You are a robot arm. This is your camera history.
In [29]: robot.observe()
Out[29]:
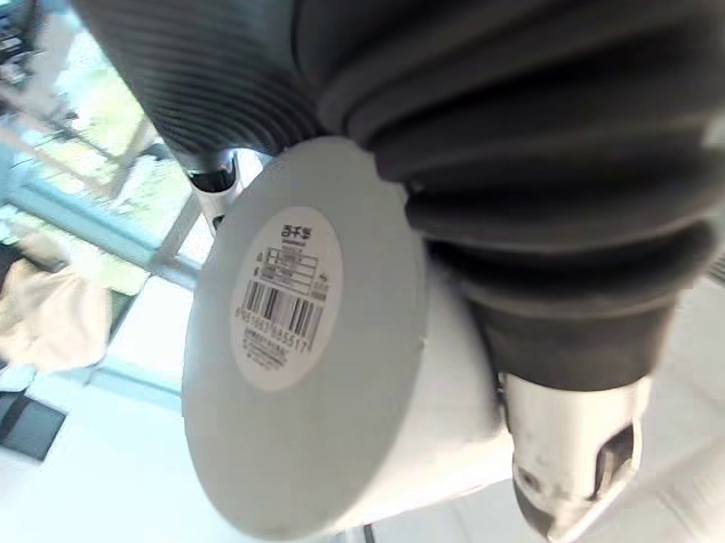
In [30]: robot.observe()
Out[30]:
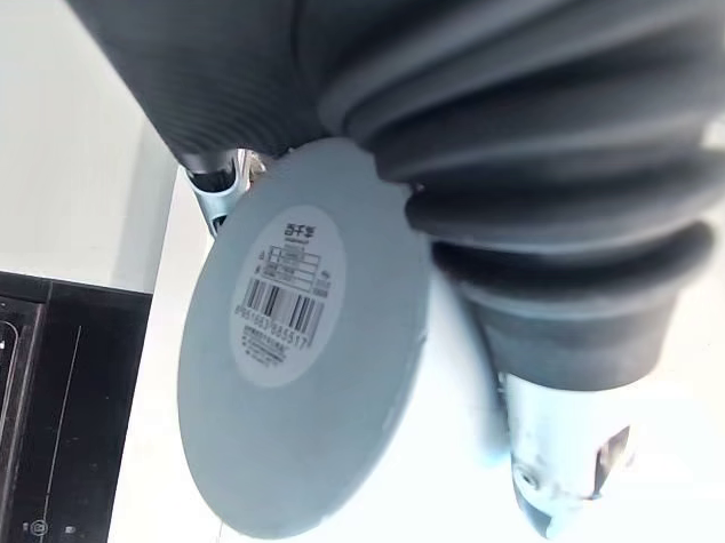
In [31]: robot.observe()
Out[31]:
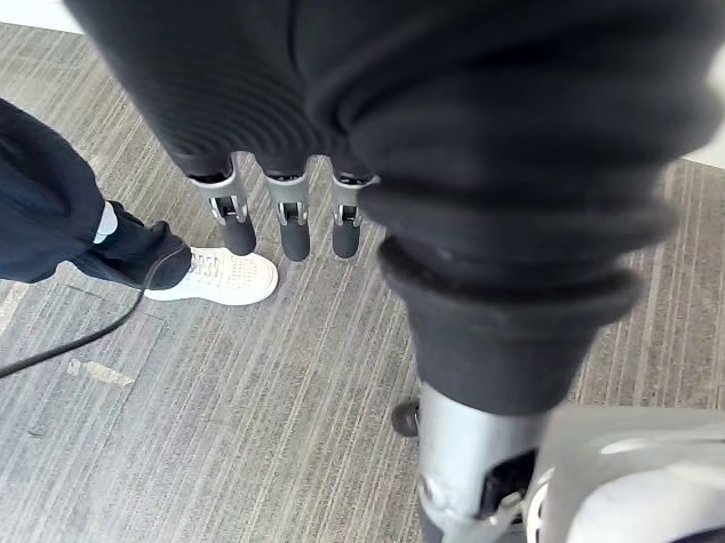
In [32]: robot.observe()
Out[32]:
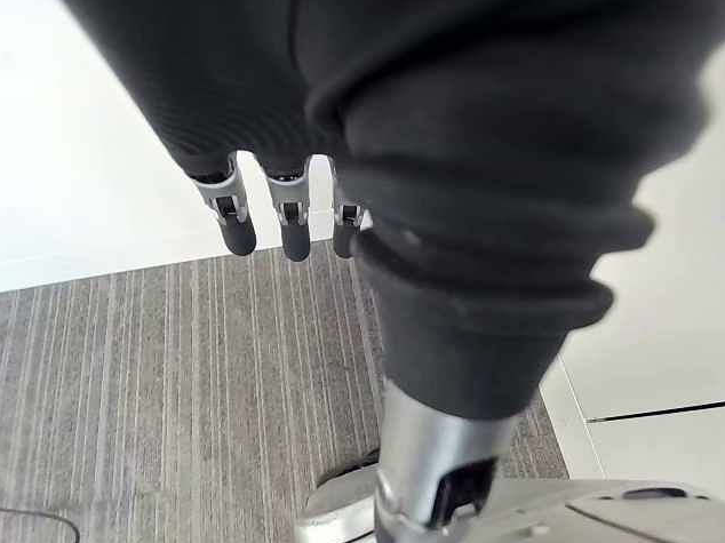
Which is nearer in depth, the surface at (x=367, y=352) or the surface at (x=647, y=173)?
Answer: The surface at (x=647, y=173), by the look of it.
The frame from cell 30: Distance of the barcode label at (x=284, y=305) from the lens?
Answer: Depth: 3 in.
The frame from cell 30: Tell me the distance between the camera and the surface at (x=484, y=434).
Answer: About 3 in from the camera.
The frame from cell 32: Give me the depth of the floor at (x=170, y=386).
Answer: I'd say 25 in.
